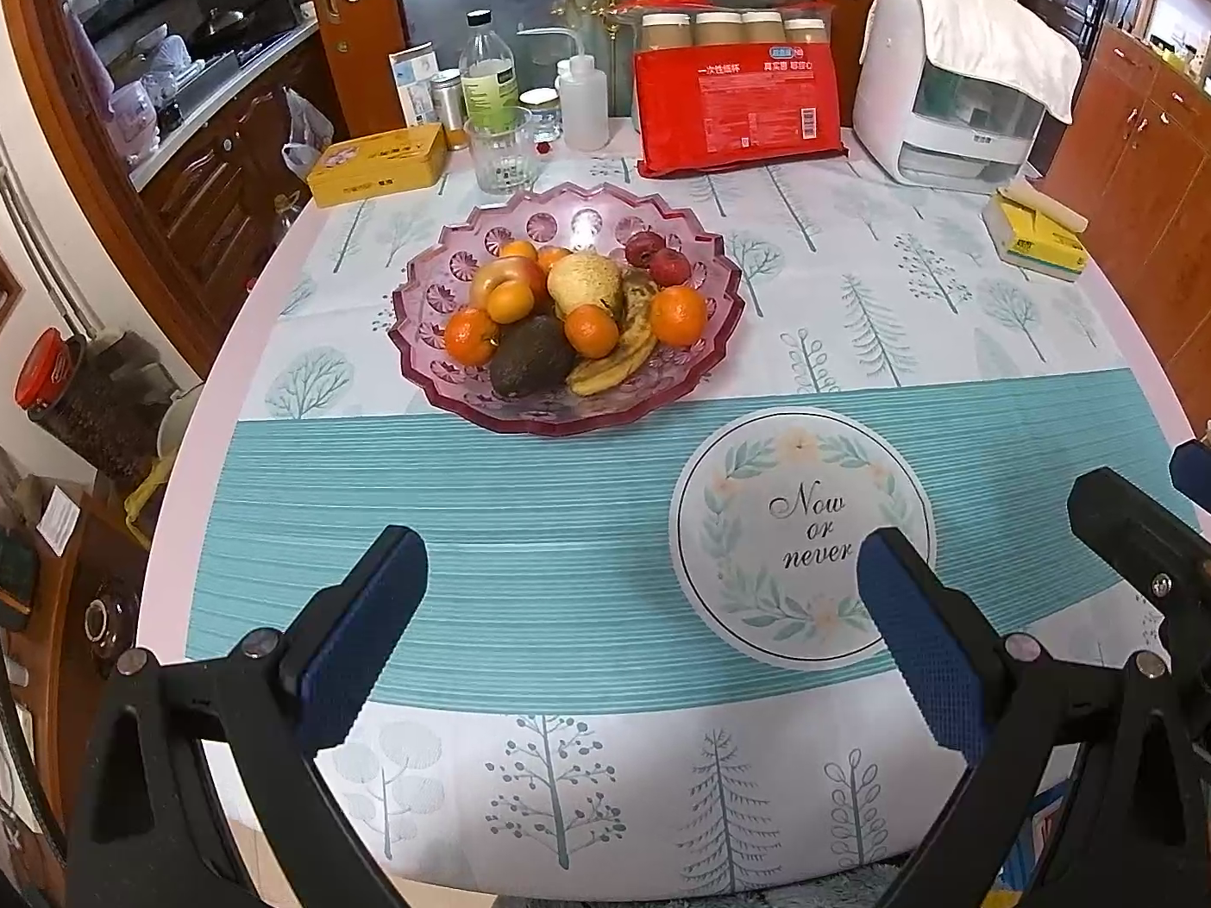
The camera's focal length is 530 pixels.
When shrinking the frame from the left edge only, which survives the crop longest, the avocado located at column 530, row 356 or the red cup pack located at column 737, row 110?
The red cup pack.
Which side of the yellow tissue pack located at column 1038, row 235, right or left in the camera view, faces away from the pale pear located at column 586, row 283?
Right.
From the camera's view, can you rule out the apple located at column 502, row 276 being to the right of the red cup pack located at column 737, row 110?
Yes.
